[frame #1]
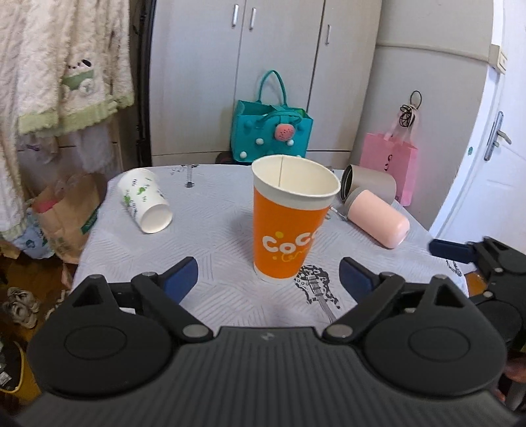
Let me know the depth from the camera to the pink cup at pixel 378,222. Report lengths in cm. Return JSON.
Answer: {"value_cm": 37.0}
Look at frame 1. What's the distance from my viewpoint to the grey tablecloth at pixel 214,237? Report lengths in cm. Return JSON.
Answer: {"value_cm": 34.2}
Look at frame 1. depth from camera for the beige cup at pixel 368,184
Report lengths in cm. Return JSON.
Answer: {"value_cm": 43.7}
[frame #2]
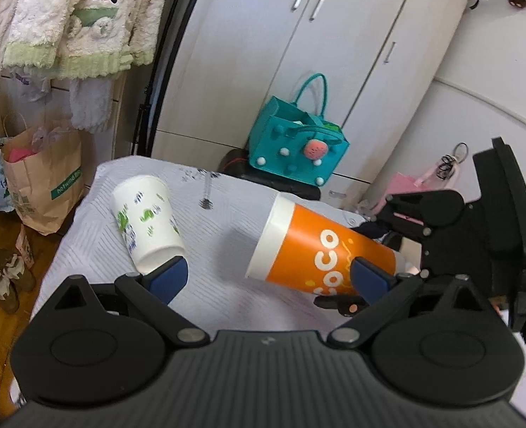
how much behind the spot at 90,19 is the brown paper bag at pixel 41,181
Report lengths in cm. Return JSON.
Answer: {"value_cm": 29.7}
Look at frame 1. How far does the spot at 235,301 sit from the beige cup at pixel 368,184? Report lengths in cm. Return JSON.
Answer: {"value_cm": 32.7}
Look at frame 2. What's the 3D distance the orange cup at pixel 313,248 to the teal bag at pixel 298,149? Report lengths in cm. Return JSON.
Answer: {"value_cm": 66.1}
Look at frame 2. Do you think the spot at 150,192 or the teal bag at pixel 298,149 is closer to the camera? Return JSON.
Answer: {"value": "spot at 150,192"}
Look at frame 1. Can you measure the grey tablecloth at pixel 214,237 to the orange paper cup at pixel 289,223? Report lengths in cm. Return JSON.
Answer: {"value_cm": 15.1}
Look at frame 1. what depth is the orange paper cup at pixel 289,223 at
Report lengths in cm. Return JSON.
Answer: {"value_cm": 22.9}
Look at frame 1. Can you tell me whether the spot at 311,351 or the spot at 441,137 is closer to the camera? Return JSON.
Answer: {"value": "spot at 311,351"}
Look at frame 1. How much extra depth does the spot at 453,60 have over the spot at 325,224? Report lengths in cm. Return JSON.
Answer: {"value_cm": 21.5}
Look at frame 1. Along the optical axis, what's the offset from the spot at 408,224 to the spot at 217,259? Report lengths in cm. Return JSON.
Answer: {"value_cm": -5.1}
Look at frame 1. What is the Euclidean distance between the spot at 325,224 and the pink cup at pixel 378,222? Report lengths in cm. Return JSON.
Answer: {"value_cm": 8.9}
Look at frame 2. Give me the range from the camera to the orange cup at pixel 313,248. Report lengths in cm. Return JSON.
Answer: {"value_cm": 18.8}
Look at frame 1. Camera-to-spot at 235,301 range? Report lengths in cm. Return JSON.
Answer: {"value_cm": 25.1}
